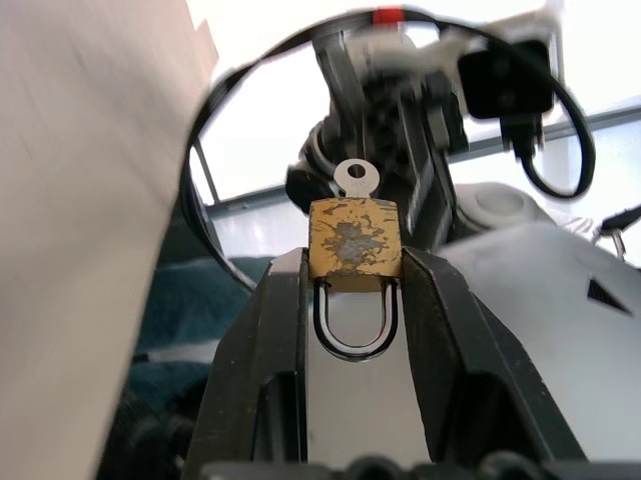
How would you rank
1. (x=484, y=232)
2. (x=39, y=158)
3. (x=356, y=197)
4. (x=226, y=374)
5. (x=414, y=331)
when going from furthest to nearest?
1. (x=484, y=232)
2. (x=39, y=158)
3. (x=356, y=197)
4. (x=414, y=331)
5. (x=226, y=374)

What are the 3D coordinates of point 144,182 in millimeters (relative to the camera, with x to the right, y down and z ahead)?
(-117, -39, 265)

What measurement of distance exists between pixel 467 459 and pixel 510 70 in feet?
0.587

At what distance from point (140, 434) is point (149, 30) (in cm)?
32.8

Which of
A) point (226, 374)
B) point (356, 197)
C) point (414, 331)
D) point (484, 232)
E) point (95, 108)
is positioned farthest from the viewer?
point (484, 232)

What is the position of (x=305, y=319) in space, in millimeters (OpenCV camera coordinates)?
(-2, 14, 72)

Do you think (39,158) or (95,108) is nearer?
(39,158)

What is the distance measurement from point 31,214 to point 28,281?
0.028 meters

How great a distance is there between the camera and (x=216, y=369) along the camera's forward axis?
63 mm

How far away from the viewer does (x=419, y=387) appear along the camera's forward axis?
78 mm

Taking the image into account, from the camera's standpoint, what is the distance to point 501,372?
61 mm

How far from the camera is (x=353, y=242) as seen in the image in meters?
0.100

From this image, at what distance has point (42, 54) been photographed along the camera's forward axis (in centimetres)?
18.5

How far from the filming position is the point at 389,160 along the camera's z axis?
0.175m

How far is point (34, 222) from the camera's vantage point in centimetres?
15.5

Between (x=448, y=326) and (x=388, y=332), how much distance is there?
0.023 meters

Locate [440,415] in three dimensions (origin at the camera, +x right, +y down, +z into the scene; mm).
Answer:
(21, 30, 67)

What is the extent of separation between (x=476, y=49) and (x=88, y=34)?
22.0 cm

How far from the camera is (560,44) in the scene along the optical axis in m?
0.179

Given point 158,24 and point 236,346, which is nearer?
point 236,346

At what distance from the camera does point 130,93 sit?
0.275 metres

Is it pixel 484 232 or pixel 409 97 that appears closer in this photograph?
pixel 409 97

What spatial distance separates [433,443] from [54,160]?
0.189m
